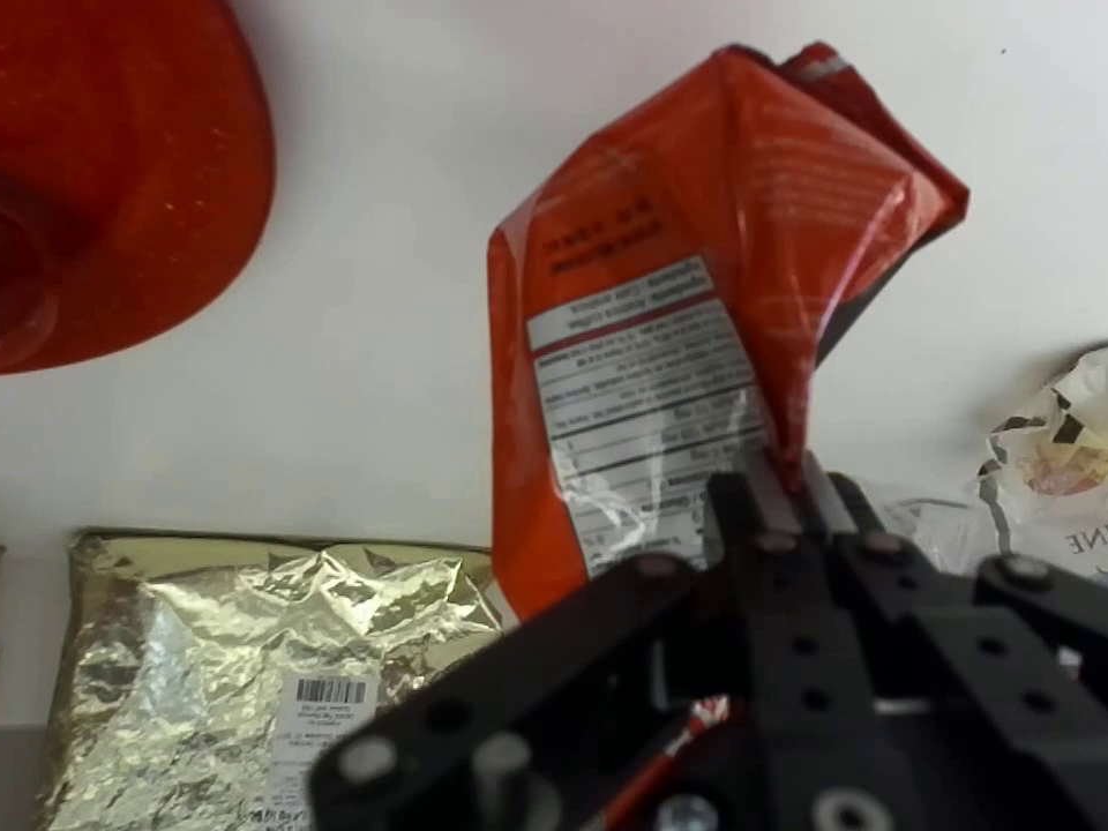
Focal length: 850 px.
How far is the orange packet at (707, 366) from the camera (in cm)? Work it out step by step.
Actual size ≈ 8.0 cm
Edge pixels: (538, 188), (800, 463)
Apparent size = sqrt((800 - 538)^2 + (463 - 188)^2) = 380 px
Distance from the camera = focal length * actual size / apparent size = 850 * 8.0 / 380 = 17.9 cm
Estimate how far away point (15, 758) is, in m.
0.471
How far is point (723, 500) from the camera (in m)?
0.155
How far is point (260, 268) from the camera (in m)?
0.299
